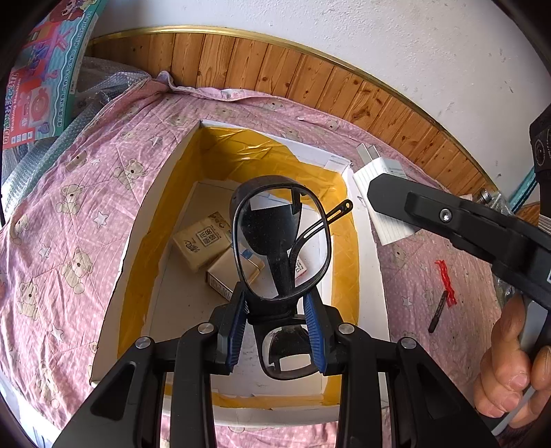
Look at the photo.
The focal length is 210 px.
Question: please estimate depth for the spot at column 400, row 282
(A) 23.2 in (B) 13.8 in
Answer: B

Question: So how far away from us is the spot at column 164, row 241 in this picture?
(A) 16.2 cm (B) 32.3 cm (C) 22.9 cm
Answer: C

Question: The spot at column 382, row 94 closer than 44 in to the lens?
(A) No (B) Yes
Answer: B

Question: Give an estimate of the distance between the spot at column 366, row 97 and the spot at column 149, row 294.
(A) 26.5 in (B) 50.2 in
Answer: A

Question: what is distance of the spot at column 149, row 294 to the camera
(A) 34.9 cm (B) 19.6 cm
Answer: B

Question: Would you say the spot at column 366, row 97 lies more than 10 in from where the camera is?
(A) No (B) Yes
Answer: B

